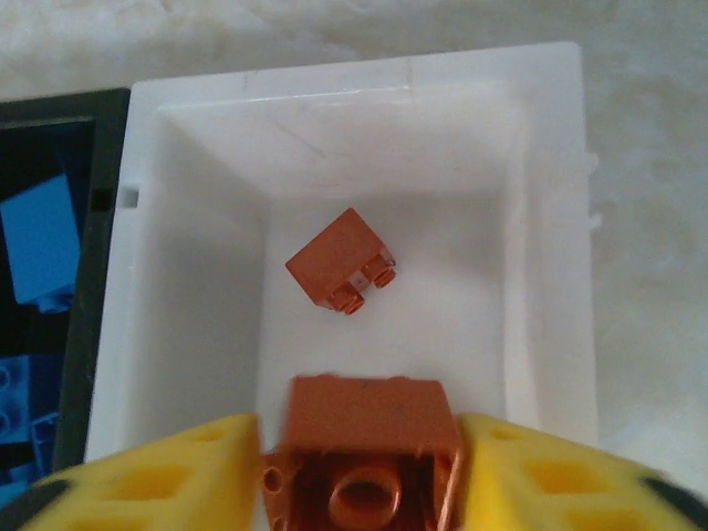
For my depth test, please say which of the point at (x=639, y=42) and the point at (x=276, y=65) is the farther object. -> The point at (x=276, y=65).
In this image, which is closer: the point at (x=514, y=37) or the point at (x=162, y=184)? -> The point at (x=162, y=184).
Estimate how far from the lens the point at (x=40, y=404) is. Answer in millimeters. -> About 158 mm.
